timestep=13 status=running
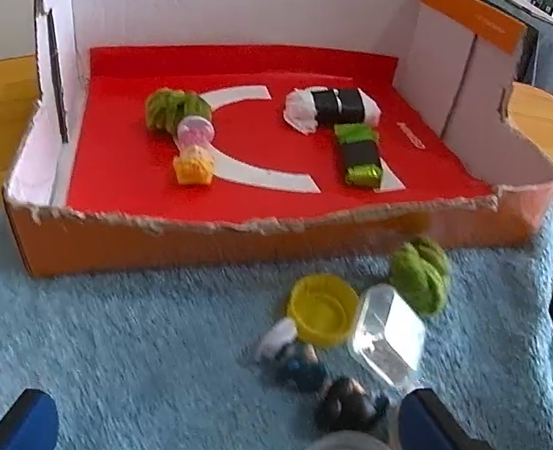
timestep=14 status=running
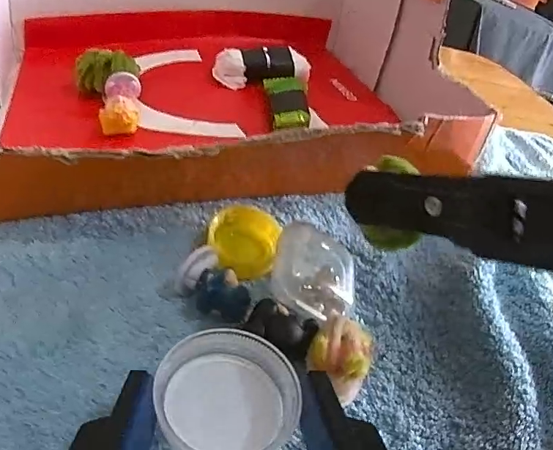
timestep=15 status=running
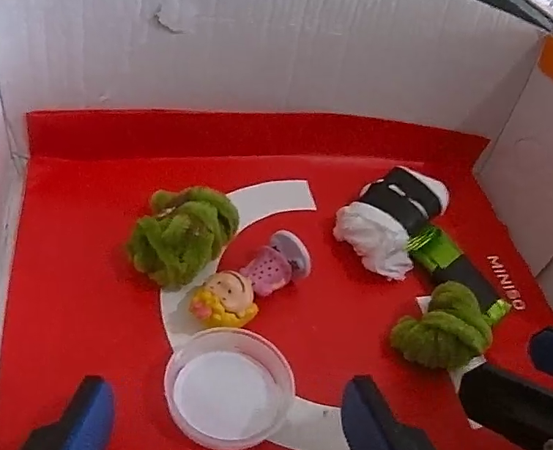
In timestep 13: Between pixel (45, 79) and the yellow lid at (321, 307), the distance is nineteen centimetres.
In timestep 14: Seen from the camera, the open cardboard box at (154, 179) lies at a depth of seventeen centimetres.
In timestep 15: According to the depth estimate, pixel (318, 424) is fourteen centimetres from the camera.
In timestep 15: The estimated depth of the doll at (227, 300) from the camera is fifteen centimetres.
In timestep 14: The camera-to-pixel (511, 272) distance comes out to twenty-one centimetres.
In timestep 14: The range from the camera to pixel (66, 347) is fourteen centimetres.
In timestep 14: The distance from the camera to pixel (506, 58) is eighty-eight centimetres.
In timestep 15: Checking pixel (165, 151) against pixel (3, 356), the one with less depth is pixel (3, 356).
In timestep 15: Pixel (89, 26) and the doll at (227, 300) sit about twelve centimetres from each other.
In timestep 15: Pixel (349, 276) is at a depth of nineteen centimetres.
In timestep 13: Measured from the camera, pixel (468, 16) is twenty-eight centimetres away.
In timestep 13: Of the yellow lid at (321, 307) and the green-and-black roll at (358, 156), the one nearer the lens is the yellow lid.
